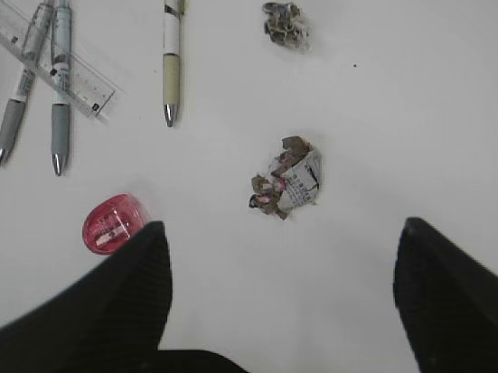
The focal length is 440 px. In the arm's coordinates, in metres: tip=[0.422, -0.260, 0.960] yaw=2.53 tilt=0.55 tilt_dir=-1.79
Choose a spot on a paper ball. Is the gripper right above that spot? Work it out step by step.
Paper ball: at (291, 178)
Going straight down, the gripper lands at: (337, 197)
Offset right in the image: about -0.028 m
Offset up in the image: about 0.013 m
Image right, in the arm's axes = (cos(yaw), sin(yaw)) = (cos(2.53), sin(2.53)) = (-0.819, 0.574)
Image up, in the arm's axes = (-sin(yaw), cos(yaw)) = (-0.574, -0.819)
Move = offset right * image right + offset up * image up = -0.028 * (-0.819, 0.574) + 0.013 * (-0.574, -0.819) = (0.015, -0.027) m
Target = tip + move = (0.422, -0.260) + (0.015, -0.027) = (0.437, -0.287) m
Length of the move = sqrt(0.015^2 + (-0.027)^2) = 0.031 m
Lined up (within 0.02 m)? 0.031 >= 0.02, so no
